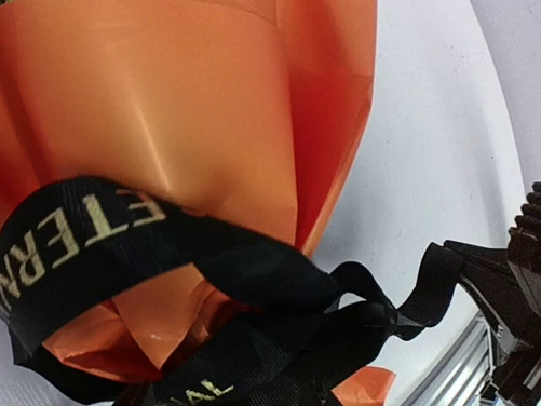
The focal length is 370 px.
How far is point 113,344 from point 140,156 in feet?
0.206

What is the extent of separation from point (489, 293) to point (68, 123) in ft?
0.656

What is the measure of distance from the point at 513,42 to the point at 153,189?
607 millimetres

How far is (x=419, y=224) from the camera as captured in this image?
30.3 centimetres

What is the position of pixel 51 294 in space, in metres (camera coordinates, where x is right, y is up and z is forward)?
(-0.049, -0.020, 0.070)

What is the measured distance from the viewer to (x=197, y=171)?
0.308 feet

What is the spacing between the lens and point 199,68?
0.090m

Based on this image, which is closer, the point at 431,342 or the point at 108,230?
the point at 108,230

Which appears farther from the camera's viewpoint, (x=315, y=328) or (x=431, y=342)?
(x=431, y=342)

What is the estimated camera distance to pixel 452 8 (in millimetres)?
413

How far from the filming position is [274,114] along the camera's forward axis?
10.8 centimetres

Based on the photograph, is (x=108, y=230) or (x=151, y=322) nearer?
(x=108, y=230)

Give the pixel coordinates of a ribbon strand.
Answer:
(208, 391)

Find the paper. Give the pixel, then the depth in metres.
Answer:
(165,99), 0.085 metres

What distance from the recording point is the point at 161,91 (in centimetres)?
8.4

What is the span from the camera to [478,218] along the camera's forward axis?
38.1 centimetres

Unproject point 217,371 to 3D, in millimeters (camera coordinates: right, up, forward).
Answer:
(-16, -53, 106)

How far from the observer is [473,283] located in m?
0.180

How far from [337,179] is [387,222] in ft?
0.490
